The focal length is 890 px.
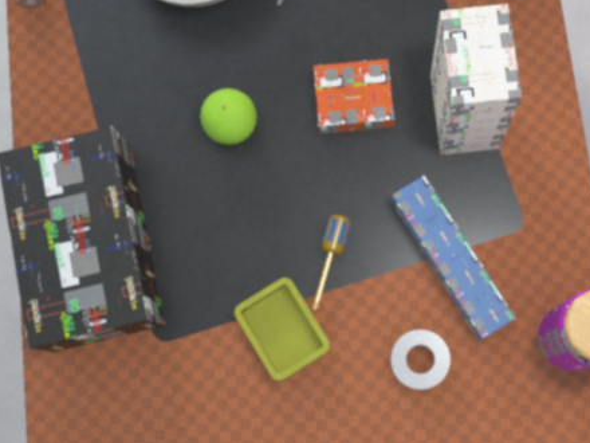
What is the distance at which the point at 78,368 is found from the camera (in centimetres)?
101.1

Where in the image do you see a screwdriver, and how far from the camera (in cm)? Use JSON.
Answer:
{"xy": [333, 247], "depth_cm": 98.7}

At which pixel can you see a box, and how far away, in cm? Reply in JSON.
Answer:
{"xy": [354, 95], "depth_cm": 101.7}

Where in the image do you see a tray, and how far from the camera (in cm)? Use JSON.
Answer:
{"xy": [282, 329], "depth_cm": 99.4}

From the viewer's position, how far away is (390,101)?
1.011 m

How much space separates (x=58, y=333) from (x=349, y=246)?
323 millimetres

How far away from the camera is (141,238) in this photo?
1.000m

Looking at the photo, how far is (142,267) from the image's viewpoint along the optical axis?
972 millimetres

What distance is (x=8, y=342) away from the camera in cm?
198.4

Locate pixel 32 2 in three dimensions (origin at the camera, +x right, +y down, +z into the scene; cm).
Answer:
(-30.7, -25.8, 108.8)

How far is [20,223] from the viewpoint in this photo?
3.198 ft

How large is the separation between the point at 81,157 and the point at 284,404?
0.346 m

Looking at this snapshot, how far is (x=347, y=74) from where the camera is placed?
102.3 centimetres

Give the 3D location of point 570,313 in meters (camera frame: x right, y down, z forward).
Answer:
(0.261, 0.087, 0.825)

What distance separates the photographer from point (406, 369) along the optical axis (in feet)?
3.137
